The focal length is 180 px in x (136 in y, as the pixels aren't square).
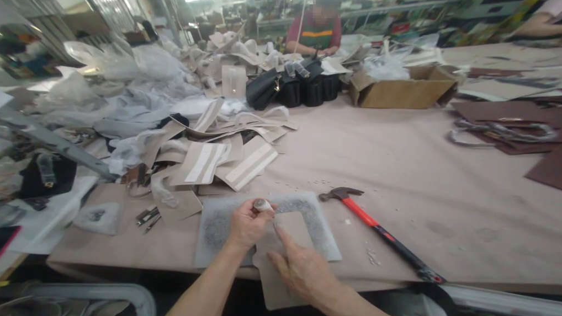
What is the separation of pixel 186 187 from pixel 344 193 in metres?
0.426

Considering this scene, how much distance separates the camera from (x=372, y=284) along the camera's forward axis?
1.178 ft

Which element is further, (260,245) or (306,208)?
(306,208)

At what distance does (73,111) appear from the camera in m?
0.656

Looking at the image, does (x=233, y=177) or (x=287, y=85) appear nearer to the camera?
(x=233, y=177)

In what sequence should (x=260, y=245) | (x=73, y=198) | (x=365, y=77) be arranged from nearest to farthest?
1. (x=260, y=245)
2. (x=73, y=198)
3. (x=365, y=77)

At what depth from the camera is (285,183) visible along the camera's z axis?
529mm

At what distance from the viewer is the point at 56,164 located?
0.435m

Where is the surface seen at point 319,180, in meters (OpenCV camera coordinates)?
(0.109, 0.091, 0.548)

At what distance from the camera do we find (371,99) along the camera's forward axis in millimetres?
860

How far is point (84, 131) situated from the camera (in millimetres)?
606

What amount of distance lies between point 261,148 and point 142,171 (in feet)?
1.407

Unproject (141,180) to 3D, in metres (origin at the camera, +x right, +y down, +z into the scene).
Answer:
(-0.463, 0.098, 0.498)

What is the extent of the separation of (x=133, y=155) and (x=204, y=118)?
1.094 ft

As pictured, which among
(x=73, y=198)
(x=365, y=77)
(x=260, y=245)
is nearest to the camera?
(x=260, y=245)

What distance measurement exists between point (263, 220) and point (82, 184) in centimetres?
59.5

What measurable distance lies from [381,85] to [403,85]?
0.069 metres

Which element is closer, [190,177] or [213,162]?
[190,177]

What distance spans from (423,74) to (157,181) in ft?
4.119

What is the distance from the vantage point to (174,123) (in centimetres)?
60.8

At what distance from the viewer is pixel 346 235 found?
1.365 ft

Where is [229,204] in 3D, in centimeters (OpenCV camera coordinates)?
(-13.7, 16.6, 43.7)

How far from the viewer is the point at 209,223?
0.386 meters
